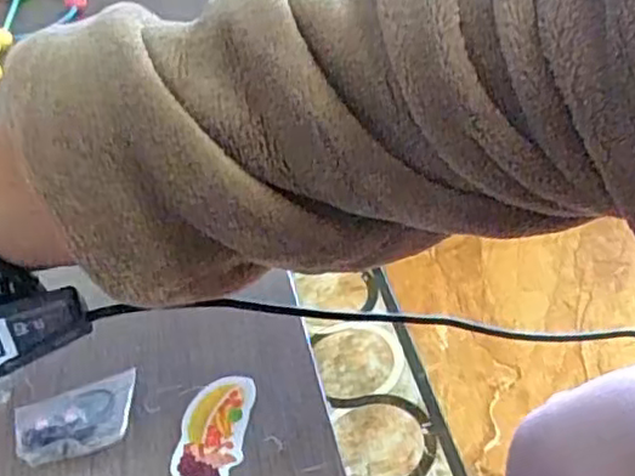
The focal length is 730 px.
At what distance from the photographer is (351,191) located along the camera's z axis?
0.924 ft

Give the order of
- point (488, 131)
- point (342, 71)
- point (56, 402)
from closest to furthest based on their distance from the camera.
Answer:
point (488, 131)
point (342, 71)
point (56, 402)

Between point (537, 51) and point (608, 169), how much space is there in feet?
0.146

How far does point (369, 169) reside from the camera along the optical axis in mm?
277

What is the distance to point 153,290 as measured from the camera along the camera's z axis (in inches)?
11.85

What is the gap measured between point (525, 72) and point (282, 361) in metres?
0.233

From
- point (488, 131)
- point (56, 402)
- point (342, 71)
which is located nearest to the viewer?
point (488, 131)

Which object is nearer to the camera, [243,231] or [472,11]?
[472,11]

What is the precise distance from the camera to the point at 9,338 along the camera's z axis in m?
0.322

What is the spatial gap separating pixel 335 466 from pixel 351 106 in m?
0.177

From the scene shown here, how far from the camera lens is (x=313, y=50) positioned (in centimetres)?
27.5

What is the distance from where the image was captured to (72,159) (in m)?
0.280

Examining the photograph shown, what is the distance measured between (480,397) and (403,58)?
72.4 centimetres

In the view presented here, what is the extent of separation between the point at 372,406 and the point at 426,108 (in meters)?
0.718

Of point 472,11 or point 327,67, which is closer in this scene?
point 472,11

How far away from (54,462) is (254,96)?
21.2cm

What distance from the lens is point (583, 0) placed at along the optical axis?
21.9 cm

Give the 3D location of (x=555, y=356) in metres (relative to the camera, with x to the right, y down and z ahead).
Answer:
(0.315, 0.157, 0.936)

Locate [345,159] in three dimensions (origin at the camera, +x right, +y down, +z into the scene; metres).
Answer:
(0.011, -0.029, 0.273)

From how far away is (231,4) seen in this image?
0.283 metres

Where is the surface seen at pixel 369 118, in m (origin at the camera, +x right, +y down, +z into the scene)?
(0.020, -0.045, 0.274)

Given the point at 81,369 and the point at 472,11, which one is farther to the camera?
the point at 81,369

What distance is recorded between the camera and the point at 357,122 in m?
0.276
